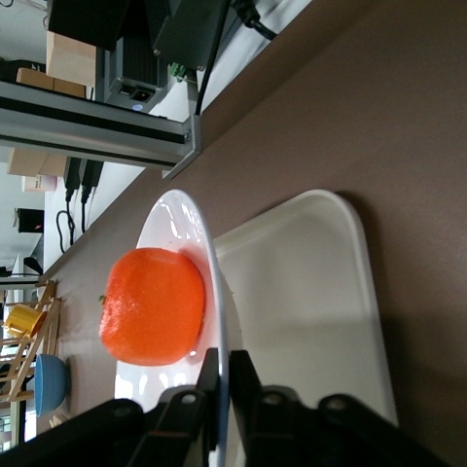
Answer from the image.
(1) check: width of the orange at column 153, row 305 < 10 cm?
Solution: Yes
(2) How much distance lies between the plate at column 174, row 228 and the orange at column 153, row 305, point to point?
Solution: 5.1 cm
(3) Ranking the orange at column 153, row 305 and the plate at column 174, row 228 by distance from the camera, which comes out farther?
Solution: The plate
